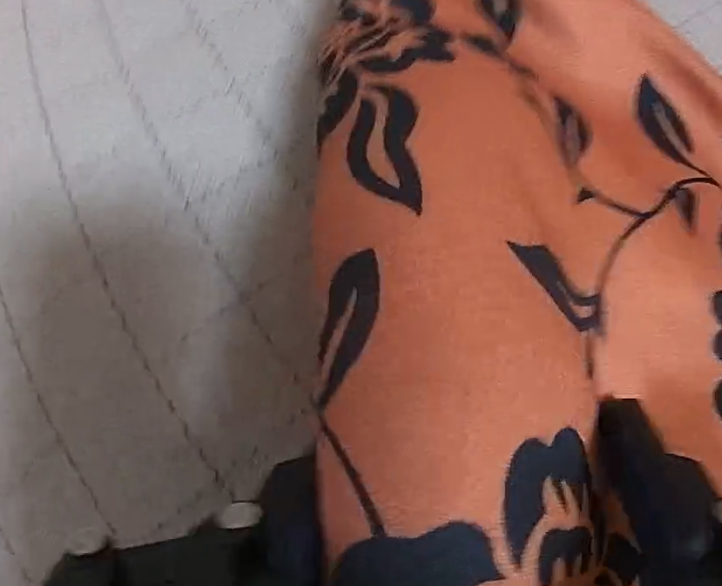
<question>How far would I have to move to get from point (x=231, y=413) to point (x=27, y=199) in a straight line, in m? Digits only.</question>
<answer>0.100</answer>
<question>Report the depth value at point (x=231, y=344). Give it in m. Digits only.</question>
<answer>0.146</answer>
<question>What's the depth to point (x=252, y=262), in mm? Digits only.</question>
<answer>156</answer>
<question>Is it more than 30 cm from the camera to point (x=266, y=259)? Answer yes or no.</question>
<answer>no</answer>
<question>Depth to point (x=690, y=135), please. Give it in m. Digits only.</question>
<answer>0.136</answer>
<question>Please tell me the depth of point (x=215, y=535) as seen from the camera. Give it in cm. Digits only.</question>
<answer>7.9</answer>
